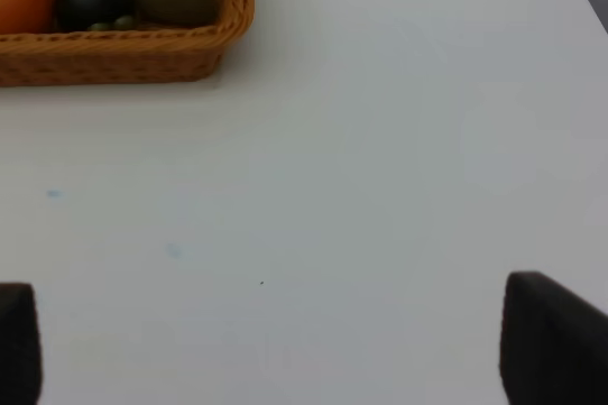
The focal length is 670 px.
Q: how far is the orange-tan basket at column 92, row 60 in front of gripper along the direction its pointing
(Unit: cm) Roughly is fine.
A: About 40 cm.
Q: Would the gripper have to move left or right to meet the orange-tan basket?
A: Left.
